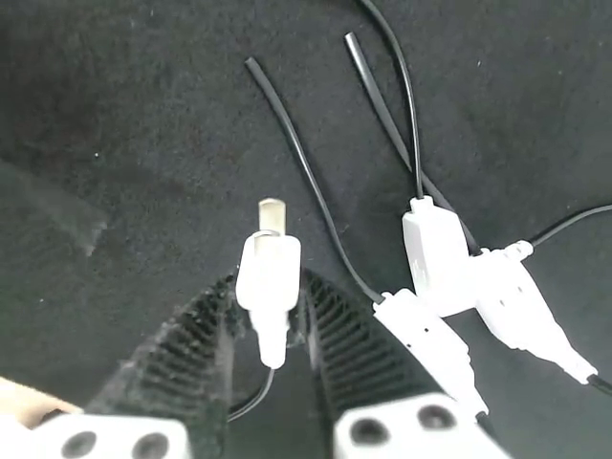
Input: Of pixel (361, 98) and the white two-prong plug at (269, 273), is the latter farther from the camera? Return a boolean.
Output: false
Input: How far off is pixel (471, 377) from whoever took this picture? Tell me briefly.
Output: Along the camera's viewing axis, pixel (471, 377) is 212 mm out.
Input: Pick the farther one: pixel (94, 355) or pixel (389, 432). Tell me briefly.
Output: Comparing pixel (94, 355) with pixel (389, 432), the object at greater depth is pixel (94, 355).
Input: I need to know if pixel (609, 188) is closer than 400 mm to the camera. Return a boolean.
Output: true
